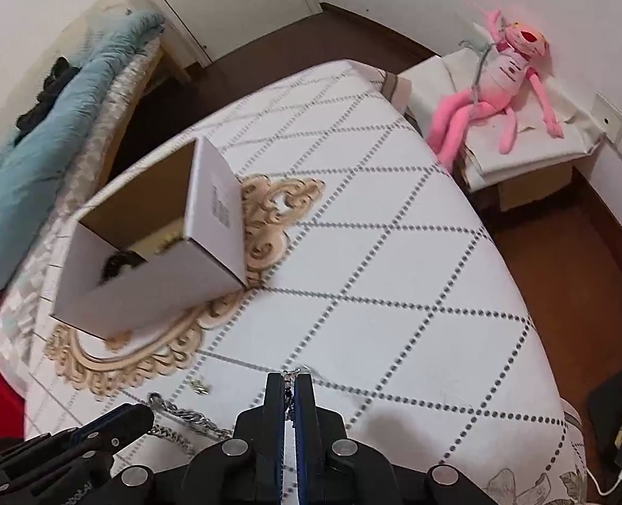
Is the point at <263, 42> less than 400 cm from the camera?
yes
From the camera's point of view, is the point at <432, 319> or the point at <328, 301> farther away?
the point at <328, 301>
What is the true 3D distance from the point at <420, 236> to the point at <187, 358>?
19.3 cm
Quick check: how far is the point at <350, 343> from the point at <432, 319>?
5.2 cm
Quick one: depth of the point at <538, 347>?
14.8 cm
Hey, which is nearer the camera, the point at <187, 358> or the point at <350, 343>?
the point at <350, 343>
